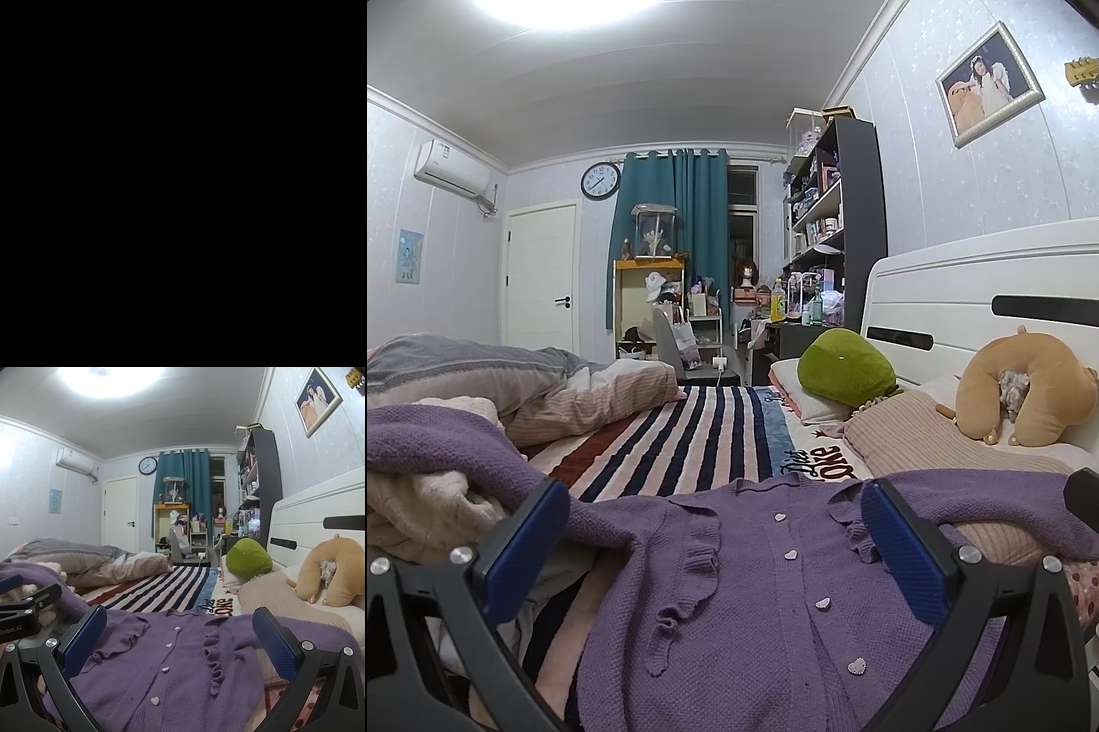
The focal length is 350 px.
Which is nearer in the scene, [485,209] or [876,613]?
[876,613]

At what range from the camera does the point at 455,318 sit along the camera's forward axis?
2.377 m

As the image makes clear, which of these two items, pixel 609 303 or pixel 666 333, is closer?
pixel 666 333

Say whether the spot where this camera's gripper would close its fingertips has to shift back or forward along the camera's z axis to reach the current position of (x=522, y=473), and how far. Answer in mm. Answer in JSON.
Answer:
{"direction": "forward", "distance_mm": 157}

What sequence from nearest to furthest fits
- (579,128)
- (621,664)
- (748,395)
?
(621,664) → (748,395) → (579,128)

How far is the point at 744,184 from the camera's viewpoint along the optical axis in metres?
3.220

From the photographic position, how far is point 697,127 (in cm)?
271.1

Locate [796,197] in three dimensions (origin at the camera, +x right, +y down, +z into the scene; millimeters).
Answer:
(545, -1413, 2637)

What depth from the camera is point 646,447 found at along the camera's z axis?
2.788ft

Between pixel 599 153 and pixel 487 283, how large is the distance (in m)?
1.825

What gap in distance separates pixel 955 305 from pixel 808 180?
1816 millimetres

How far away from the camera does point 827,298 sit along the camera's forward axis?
6.344 feet

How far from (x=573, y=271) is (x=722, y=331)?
1.650 meters

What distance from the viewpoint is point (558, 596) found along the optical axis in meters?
0.309

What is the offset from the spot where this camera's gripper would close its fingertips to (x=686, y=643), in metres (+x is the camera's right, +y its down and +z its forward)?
(-0.037, 0.240, 0.135)

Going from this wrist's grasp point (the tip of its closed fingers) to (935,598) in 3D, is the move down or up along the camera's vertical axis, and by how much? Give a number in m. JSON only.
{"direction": "down", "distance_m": 0.018}

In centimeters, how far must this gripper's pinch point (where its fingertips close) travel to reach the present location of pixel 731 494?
52.2

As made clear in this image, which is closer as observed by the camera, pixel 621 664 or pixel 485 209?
pixel 621 664

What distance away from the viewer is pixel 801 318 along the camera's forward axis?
6.007 feet

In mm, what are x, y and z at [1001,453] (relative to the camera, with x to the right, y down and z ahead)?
(551, 169, 527)

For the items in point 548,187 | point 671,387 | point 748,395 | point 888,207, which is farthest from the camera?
point 548,187

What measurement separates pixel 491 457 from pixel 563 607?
0.202 m

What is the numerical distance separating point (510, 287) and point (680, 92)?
259.9cm

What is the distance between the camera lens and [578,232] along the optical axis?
308.9 centimetres

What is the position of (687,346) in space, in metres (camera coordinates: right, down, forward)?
(-0.285, -0.123, 2.161)

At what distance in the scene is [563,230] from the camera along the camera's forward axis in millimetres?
3071

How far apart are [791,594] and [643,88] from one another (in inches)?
120.66
